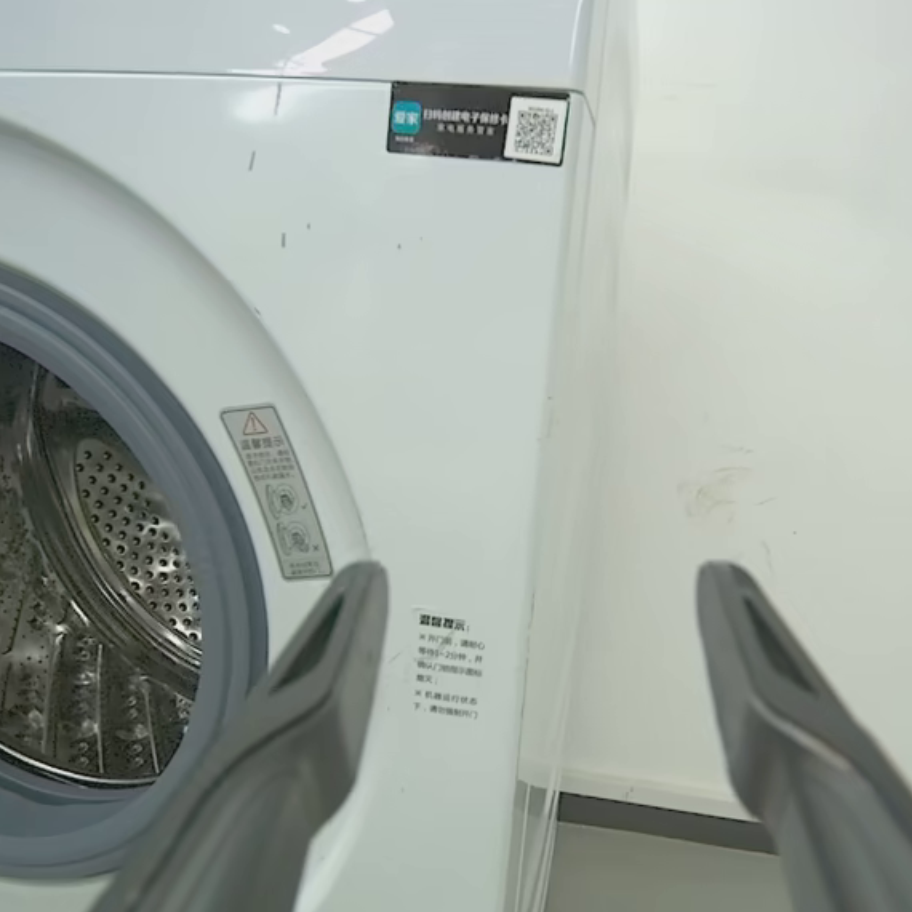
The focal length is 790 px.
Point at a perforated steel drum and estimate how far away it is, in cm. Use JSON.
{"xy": [26, 578], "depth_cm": 78.2}
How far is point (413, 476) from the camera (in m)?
0.329
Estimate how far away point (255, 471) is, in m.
0.359
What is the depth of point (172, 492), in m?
0.365
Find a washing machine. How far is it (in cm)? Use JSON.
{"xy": [61, 287], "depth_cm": 35.0}
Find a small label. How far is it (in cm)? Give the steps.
Pixel: (253, 426)
Opposite edges: (247, 409), (312, 576)
Span in pixels = sqrt((312 - 247)^2 + (576 - 409)^2) = 179 px
True span ≈ 8.1 cm
Distance from the camera = focal length * true span / span in pixels = 790 * 8.1 / 179 = 35.7 cm
